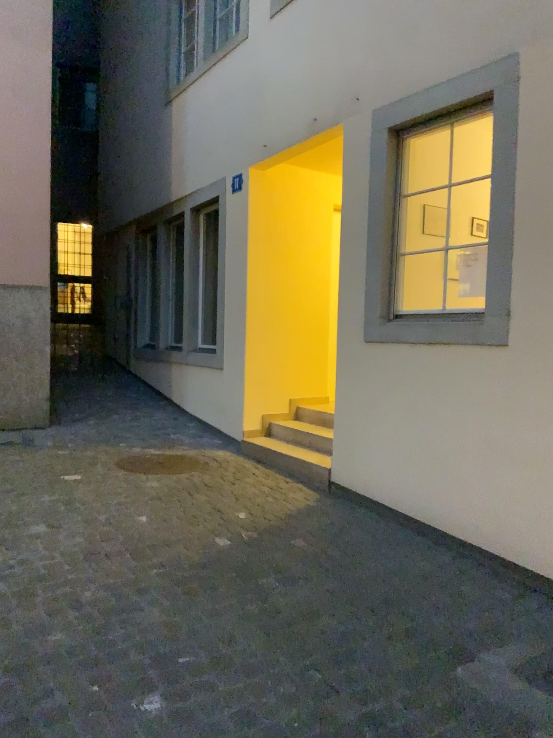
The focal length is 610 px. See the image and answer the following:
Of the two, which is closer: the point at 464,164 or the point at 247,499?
the point at 247,499

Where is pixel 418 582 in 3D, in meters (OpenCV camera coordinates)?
(0.72, 1.11, 3.09)

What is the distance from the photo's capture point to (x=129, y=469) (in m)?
4.61

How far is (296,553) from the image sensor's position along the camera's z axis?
3.32m

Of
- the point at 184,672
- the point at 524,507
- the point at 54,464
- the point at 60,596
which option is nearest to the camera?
the point at 184,672

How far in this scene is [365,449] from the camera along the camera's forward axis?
4.19 metres

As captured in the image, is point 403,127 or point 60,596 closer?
point 60,596

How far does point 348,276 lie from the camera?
13.7ft

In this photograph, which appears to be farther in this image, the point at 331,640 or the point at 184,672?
the point at 331,640

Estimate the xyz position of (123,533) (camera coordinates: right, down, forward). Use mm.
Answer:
(-834, 948, 3375)

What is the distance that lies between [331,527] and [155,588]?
4.21ft

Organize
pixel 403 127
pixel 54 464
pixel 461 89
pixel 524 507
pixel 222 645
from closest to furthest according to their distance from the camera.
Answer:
1. pixel 222 645
2. pixel 524 507
3. pixel 461 89
4. pixel 403 127
5. pixel 54 464

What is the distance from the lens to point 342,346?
431 cm

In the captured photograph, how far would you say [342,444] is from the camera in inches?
175

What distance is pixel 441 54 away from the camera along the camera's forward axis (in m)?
3.62

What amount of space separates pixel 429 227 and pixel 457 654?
3.04m

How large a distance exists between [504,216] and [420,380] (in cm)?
107

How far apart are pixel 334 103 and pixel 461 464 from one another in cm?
272

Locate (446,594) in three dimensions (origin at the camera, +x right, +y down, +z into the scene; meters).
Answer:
(0.84, 1.14, 3.00)

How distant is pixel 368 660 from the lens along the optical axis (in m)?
2.40

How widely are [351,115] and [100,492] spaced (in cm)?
308

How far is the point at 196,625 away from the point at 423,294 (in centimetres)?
283

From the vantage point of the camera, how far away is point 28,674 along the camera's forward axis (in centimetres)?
212
